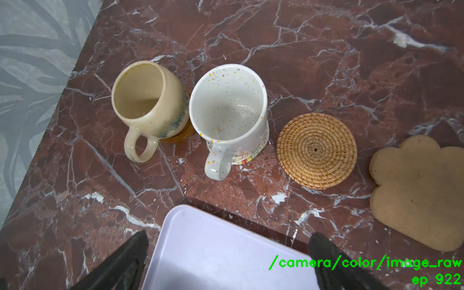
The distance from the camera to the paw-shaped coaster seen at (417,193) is 20.4 cm.
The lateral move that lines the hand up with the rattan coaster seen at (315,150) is 13.7 cm right.
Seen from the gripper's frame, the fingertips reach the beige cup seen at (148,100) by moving 13.3 cm left, 2.4 cm up and 23.1 cm forward.
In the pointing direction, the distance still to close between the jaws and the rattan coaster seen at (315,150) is 15.1 cm.
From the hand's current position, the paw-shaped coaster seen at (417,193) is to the right.
